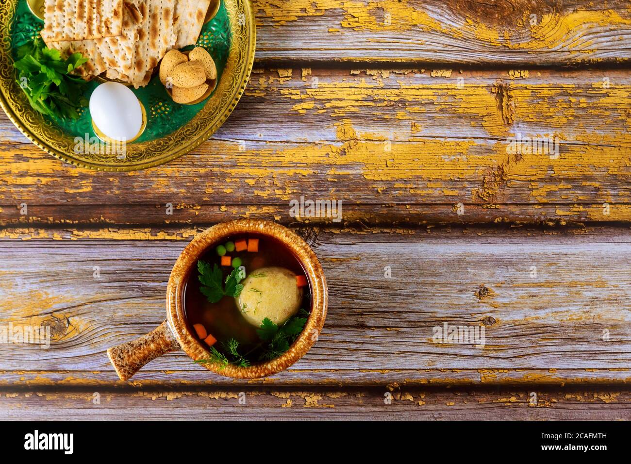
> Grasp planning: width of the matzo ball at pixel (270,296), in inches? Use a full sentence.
The matzo ball at pixel (270,296) is roughly 2 inches across.
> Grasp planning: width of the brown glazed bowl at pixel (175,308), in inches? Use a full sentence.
The brown glazed bowl at pixel (175,308) is roughly 5 inches across.
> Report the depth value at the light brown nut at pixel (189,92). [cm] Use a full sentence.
The light brown nut at pixel (189,92) sits 52 centimetres from the camera.
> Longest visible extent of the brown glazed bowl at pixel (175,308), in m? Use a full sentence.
From one end to the other, the brown glazed bowl at pixel (175,308) is roughly 0.18 metres.
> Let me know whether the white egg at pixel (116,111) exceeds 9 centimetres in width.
No
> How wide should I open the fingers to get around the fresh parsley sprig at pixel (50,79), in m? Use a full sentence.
Width-wise, the fresh parsley sprig at pixel (50,79) comes in at 0.06 metres.
